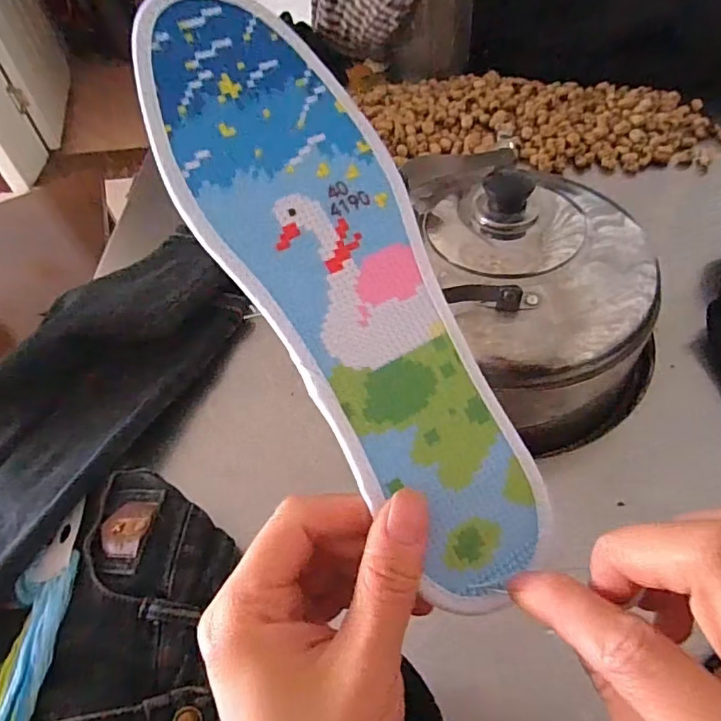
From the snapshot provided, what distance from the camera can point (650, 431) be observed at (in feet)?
1.402

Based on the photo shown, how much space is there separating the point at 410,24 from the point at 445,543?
811 millimetres

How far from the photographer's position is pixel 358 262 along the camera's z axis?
0.193 meters

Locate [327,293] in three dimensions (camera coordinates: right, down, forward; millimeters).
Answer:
(-11, -23, 189)

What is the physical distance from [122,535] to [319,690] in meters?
0.264

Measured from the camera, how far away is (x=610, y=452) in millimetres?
422

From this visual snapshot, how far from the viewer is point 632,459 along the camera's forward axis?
0.414 meters

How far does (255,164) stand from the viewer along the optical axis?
7.61 inches

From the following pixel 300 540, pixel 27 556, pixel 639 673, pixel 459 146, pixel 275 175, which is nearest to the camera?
pixel 639 673

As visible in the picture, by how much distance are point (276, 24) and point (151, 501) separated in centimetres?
31.2

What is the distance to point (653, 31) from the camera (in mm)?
755

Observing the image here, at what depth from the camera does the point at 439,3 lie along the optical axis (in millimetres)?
758

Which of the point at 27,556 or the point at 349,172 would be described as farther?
the point at 27,556

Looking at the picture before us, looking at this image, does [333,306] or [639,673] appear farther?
[333,306]

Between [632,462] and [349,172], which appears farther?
[632,462]

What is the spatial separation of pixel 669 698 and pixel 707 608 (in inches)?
0.87

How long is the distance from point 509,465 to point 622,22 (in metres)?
0.833

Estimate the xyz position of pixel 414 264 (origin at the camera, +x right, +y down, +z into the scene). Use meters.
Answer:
(0.020, -0.035, 0.198)

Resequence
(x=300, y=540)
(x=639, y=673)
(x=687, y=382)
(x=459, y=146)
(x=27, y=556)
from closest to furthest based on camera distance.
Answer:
(x=639, y=673), (x=300, y=540), (x=27, y=556), (x=687, y=382), (x=459, y=146)

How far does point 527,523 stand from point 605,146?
2.046ft

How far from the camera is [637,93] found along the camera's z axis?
72.1 centimetres

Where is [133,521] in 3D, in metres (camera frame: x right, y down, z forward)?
(-0.157, 0.111, 0.376)

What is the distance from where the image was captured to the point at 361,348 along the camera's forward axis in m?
0.187
